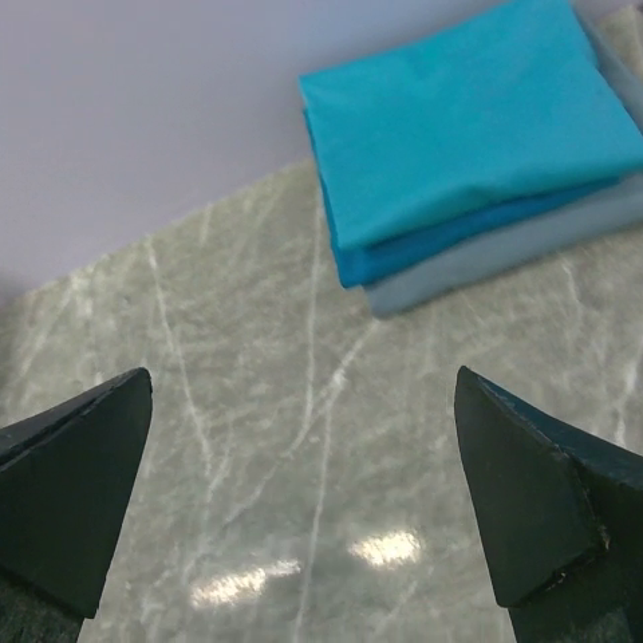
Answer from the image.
The lateral move that lines the hand up with the cloth seen at column 493, row 110 is 13.6 centimetres to the right.
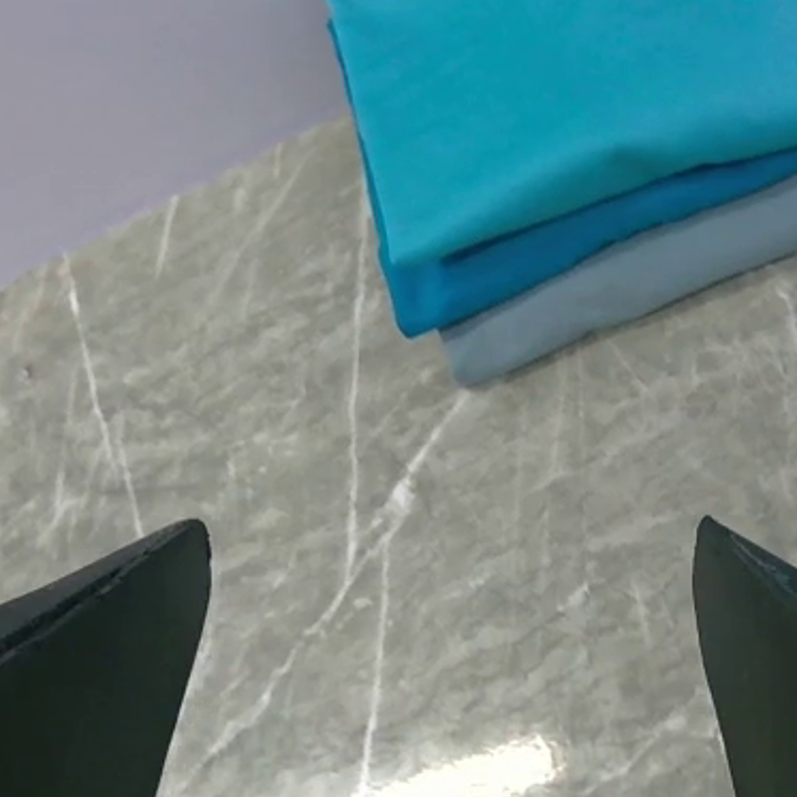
The lateral move that lines the hand up with the cloth seen at column 541, row 73 is 3.2 centimetres to the right.
